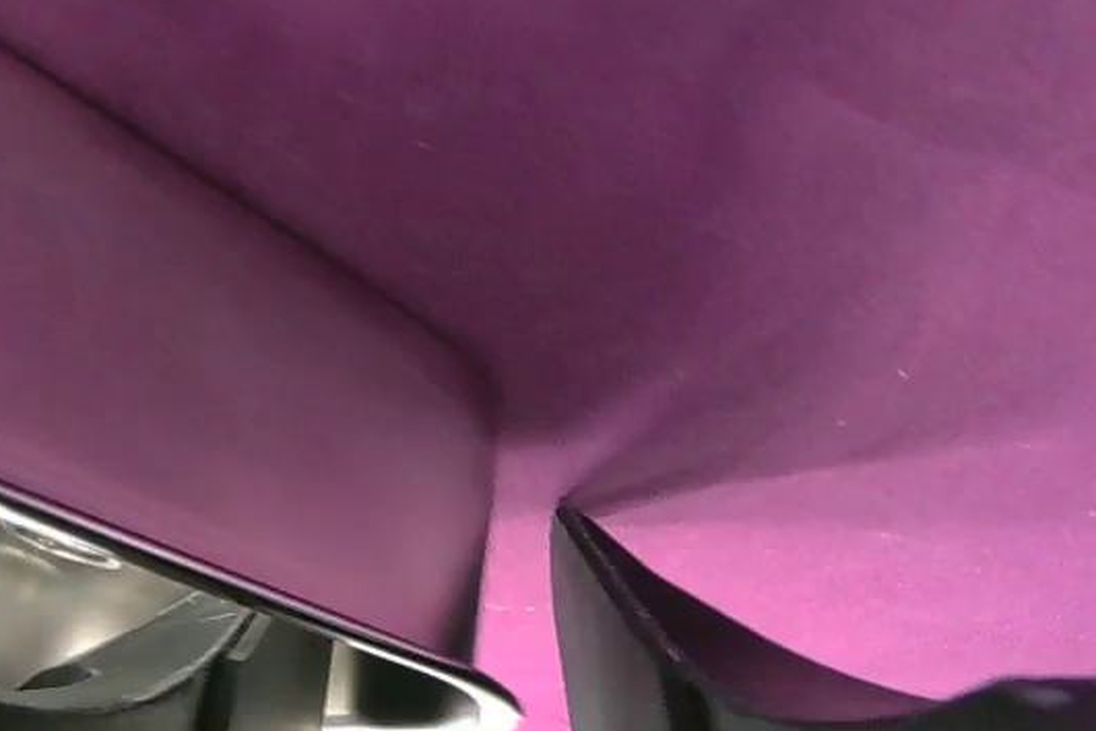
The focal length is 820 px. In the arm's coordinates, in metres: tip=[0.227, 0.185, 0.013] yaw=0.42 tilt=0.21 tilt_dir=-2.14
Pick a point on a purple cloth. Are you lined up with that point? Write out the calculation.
Purple cloth: at (739, 188)
Spot straight below the gripper: (444, 527)
Error right in the picture ≈ 0.031 m
Error up in the picture ≈ 0.079 m
Picture right, in the arm's axes = (cos(yaw), sin(yaw)) = (cos(0.42), sin(0.42)) = (0.913, 0.408)
Picture up, in the arm's axes = (-sin(yaw), cos(yaw)) = (-0.408, 0.913)
Move = error right * picture right + error up * picture up = 0.031 * (0.913, 0.408) + 0.079 * (-0.408, 0.913) = (-0.004, 0.085) m
Target = tip + move = (0.227, 0.185) + (-0.004, 0.085) = (0.223, 0.270) m
Distance to move = sqrt((-0.004)^2 + 0.085^2) = 0.085 m
Lined up (within 0.02 m)? 0.085 >= 0.02, so no
